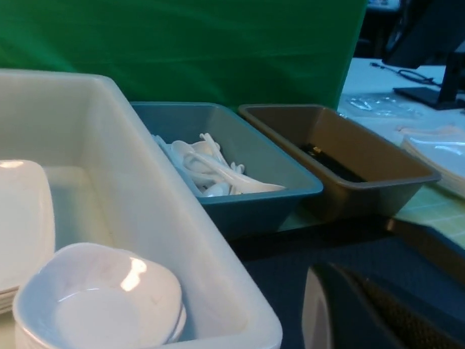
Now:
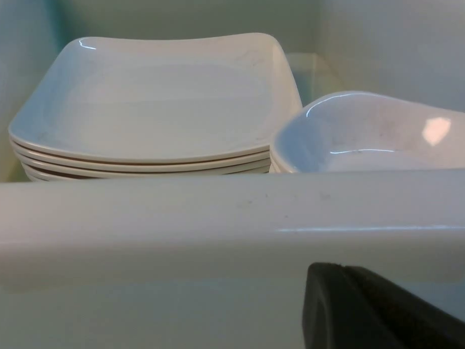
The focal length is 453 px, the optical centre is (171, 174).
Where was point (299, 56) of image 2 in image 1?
[69, 170]
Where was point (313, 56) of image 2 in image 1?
[79, 170]
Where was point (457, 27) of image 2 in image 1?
[152, 196]
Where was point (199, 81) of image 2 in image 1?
out of view
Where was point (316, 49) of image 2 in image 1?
[81, 165]
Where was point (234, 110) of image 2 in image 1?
[3, 238]
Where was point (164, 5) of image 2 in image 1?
out of view
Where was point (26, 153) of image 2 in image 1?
out of view
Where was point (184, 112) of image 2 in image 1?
out of view
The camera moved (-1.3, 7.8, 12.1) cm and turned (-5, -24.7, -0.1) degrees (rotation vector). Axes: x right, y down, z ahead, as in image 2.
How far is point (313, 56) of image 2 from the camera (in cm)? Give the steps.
In image 1: (79, 170)
Lens distortion: small
Without the rotation = (79, 170) rotated by (5, 24.7, 0.1) degrees = (278, 130)
Shift in y = 130 - 56 = 74 px
Pixels from centre = 130 - 174 = -44 px
Depth = (focal length * move down - pixels from centre * move ahead) / shift = (453 * 7.8 - (-44) * 12.1) / 74 = (3533.4 - (-532.4)) / 74 = 4065.8 / 74 = 54.9 cm
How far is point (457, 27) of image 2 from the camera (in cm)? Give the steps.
In image 1: (152, 196)
Lens distortion: small
Without the rotation = (152, 196) rotated by (5, 24.7, 0.1) degrees = (357, 156)
Shift in y = 156 - 27 = 129 px
Pixels from centre = 156 - 174 = -18 px
Depth = (focal length * move down - pixels from centre * move ahead) / shift = (453 * 7.8 - (-18) * 12.1) / 129 = (3533.4 - (-217.8)) / 129 = 3751.2 / 129 = 29.1 cm
